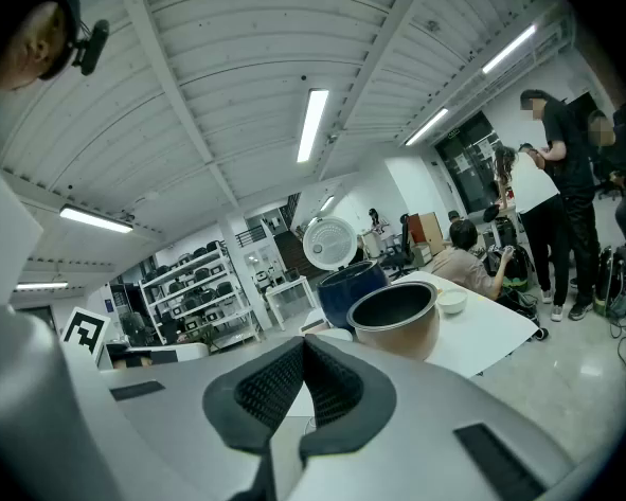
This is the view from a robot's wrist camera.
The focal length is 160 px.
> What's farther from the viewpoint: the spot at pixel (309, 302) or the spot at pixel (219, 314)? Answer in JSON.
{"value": "spot at pixel (309, 302)"}
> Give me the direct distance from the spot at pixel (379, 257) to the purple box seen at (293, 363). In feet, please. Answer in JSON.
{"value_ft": null}
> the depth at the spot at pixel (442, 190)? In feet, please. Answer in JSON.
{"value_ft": 11.4}
